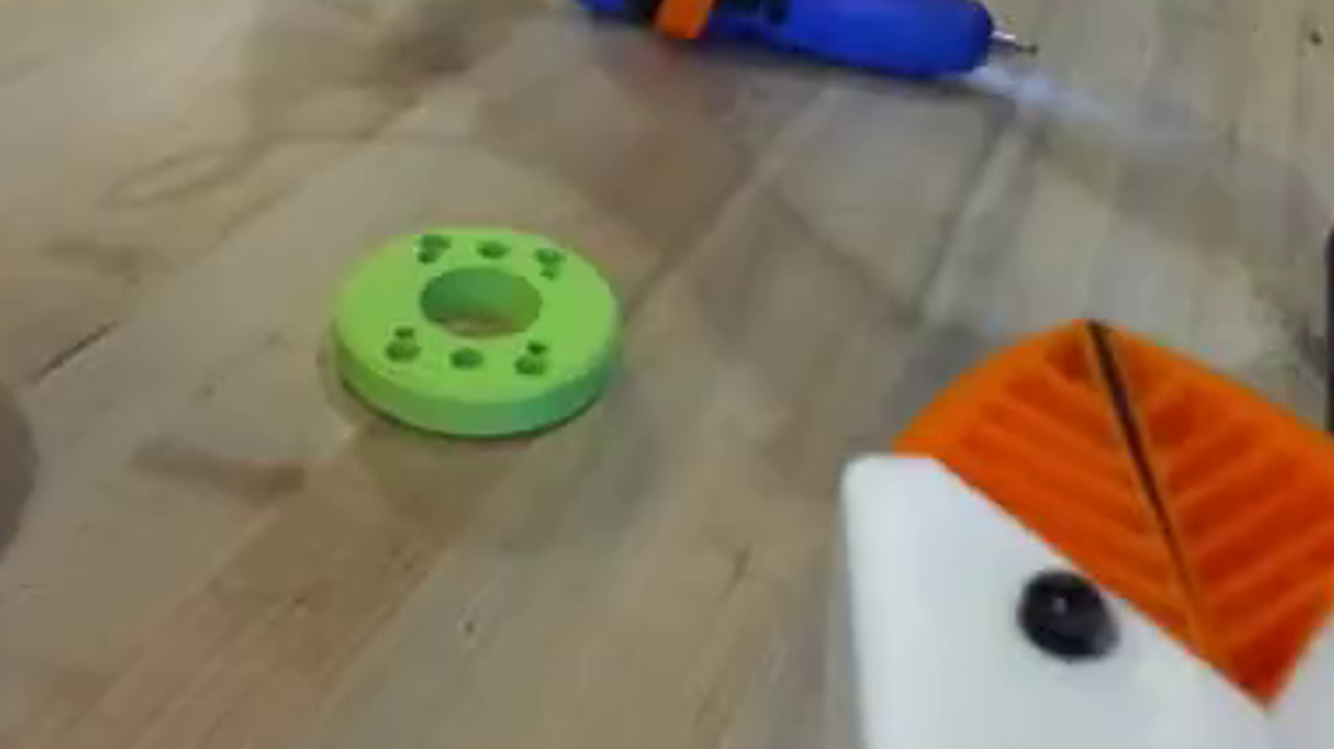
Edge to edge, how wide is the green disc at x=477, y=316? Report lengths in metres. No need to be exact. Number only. 0.09
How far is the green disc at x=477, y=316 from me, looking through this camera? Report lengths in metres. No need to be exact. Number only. 0.42
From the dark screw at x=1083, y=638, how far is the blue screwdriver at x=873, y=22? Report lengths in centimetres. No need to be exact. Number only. 53
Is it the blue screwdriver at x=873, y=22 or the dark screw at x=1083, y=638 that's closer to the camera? dark screw
